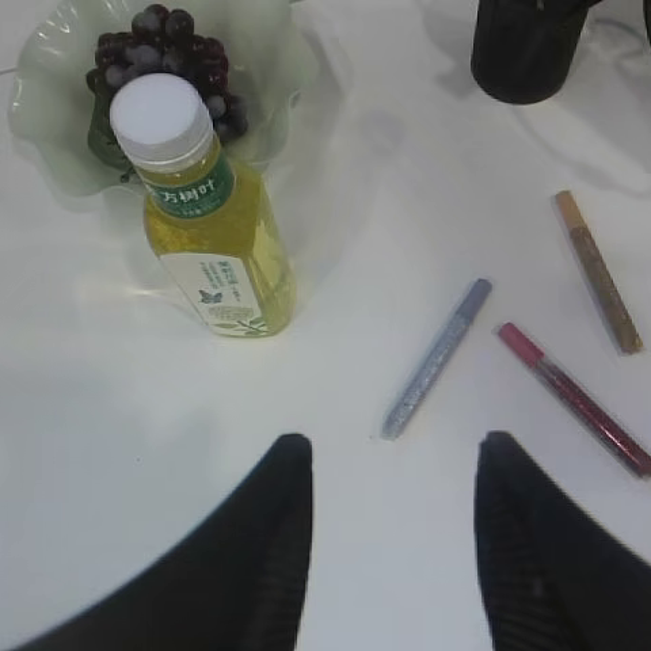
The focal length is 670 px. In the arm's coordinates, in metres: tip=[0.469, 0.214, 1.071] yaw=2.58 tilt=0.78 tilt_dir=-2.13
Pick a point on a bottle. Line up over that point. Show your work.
Bottle: at (208, 224)
Spot straight below the gripper: (391, 561)
Gap right in the image ≈ -0.093 m
Gap up in the image ≈ 0.152 m
Image right, in the arm's axes = (cos(yaw), sin(yaw)) = (cos(2.58), sin(2.58)) = (-0.846, 0.533)
Image up, in the arm's axes = (-sin(yaw), cos(yaw)) = (-0.533, -0.846)
Move = gap right * image right + gap up * image up = -0.093 * (-0.846, 0.533) + 0.152 * (-0.533, -0.846) = (-0.002, -0.178) m
Goal = tip + move = (0.469, 0.214) + (-0.002, -0.178) = (0.467, 0.036) m
Distance to move = sqrt((-0.002)^2 + (-0.178)^2) = 0.178 m
Lined up already (within 0.02 m)? 0.178 >= 0.02, so no
